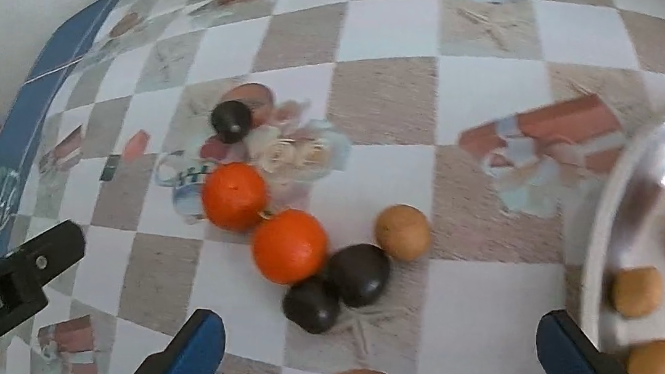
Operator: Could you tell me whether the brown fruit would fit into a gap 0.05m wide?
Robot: yep
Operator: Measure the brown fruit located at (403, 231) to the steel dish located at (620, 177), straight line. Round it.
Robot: About 0.10m apart.
